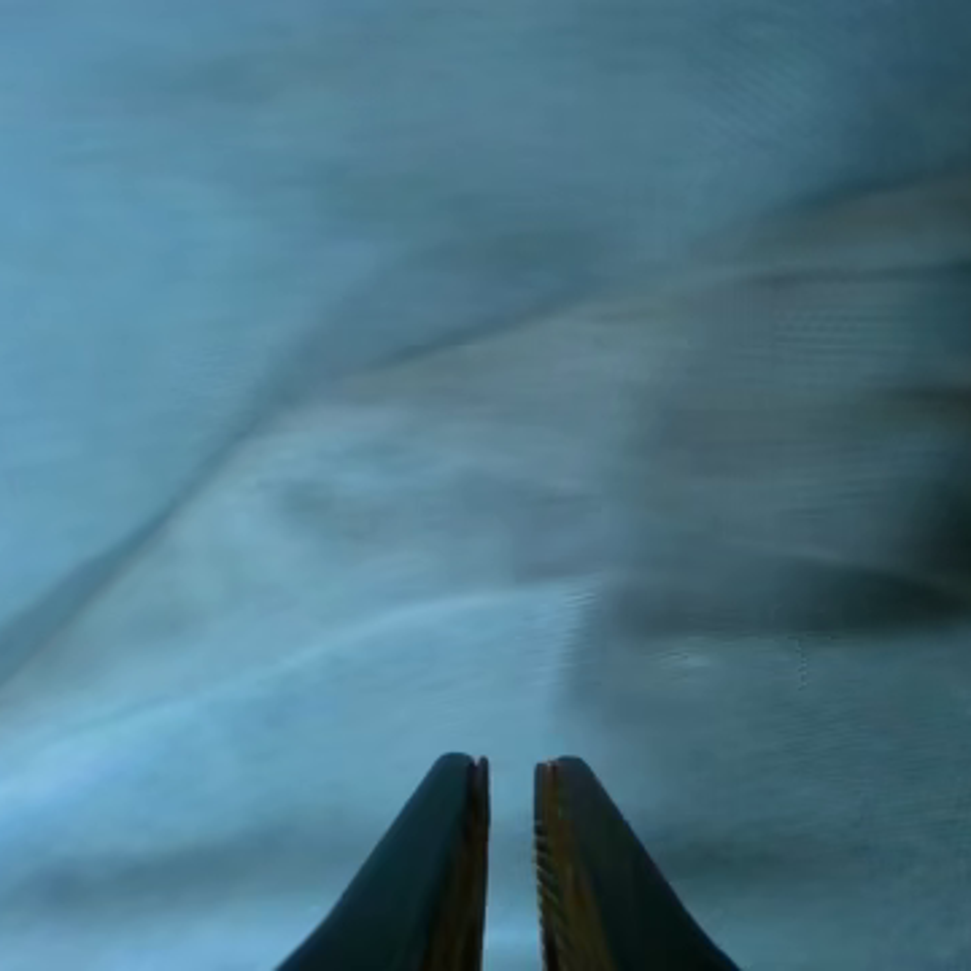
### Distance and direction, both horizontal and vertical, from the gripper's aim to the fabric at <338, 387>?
Just 2.6cm to the left and 2.9cm up.

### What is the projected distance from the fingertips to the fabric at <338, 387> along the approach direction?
It's 5.5cm.

